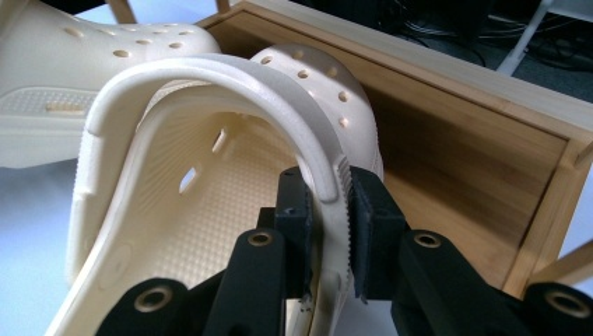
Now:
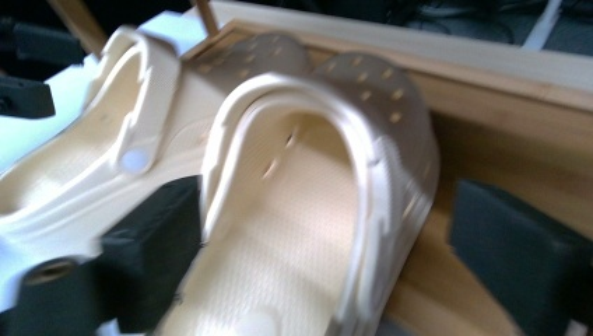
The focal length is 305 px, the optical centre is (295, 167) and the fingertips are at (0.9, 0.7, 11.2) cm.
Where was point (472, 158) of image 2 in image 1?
[441, 149]
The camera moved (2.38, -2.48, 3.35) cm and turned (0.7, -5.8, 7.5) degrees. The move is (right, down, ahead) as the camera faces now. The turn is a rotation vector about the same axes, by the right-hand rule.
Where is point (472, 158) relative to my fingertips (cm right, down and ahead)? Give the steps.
Match in image 1: (441, 149)
Lens distortion: small
Without the rotation = (441, 149) rotated by (-0.7, 5.8, -7.5) degrees = (477, 130)
Parallax in y = 130 − 158 = -28 px
Pixels from centre = 130 − 167 = -37 px
Depth = (focal length × move down − pixels from centre × move ahead) ÷ parallax = (305 × (-2.48) − (-37) × 3.35) ÷ (-28) = (-756.4 − (-123.95)) ÷ (-28) = -632.45 ÷ (-28) = 22.6 cm
Right of the camera = (x − centre x) × depth ÷ focal length = (472 − 295) × 22.6 ÷ 305 = 13.1 cm
Down from the camera = (y − centre y) × depth ÷ focal length = (158 − 167) × 22.6 ÷ 305 = -0.7 cm
From the fingertips = (right, down, depth) − fingertips = (13.1, -0.7, 22.6) − (0.9, 0.7, 11.2) = (12.2, -1.4, 11.4) cm
Between the fingers? no
